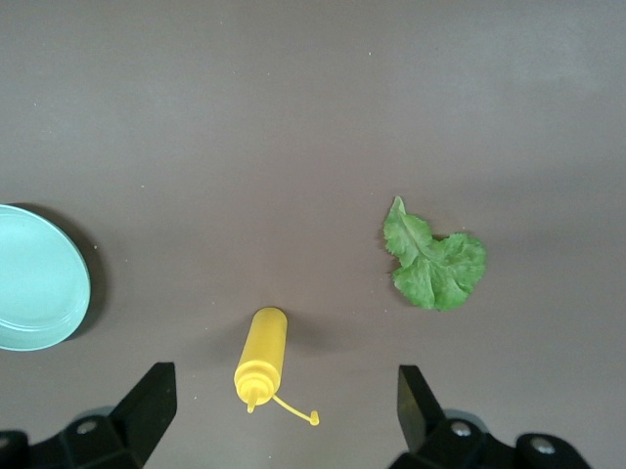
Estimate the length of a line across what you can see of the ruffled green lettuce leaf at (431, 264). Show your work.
Actual span ≈ 14.0 cm
Edge pixels: (384, 238), (474, 287)
Span in the image = sqrt((474 - 384)^2 + (287 - 238)^2) = 102 px
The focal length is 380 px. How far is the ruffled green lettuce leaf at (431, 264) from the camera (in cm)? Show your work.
Distance from the camera = focal length * actual span / span in the image = 380 * 14.0 / 102 = 52.2 cm
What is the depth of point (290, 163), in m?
0.46
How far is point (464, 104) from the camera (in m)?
0.45
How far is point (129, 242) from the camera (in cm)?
48.9
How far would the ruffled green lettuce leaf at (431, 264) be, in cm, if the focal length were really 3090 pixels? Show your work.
Distance from the camera = focal length * actual span / span in the image = 3090 * 14.0 / 102 = 424.1 cm
